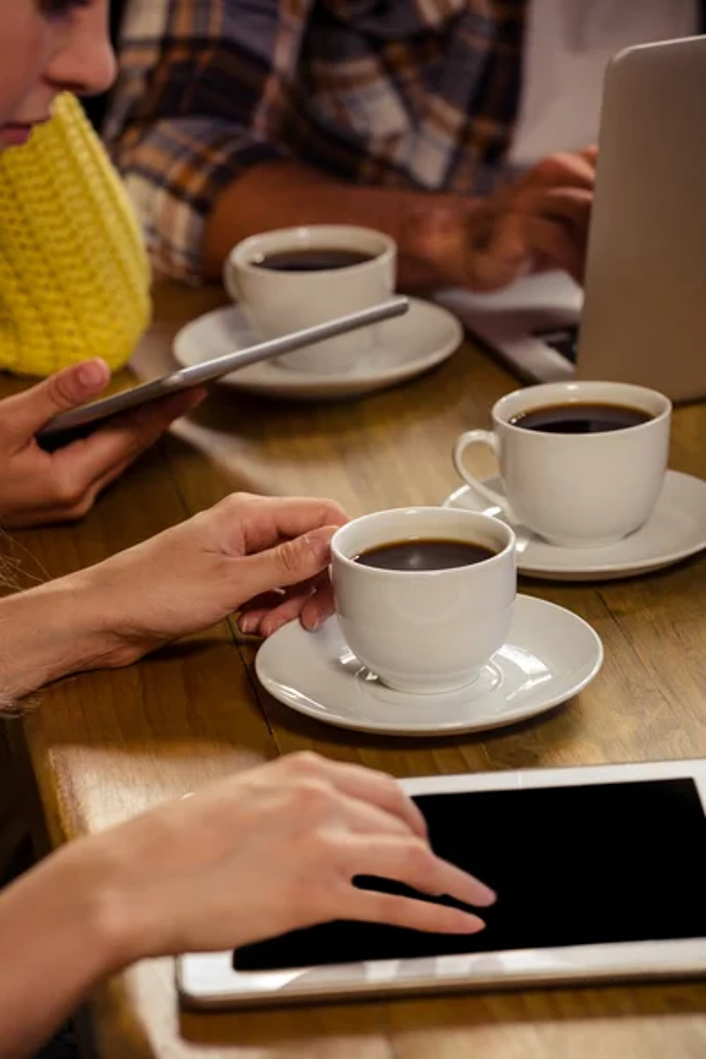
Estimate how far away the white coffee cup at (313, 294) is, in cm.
133.0
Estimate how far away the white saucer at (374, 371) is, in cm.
135.9
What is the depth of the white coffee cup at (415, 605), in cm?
94.4
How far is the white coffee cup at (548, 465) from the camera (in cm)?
107.0
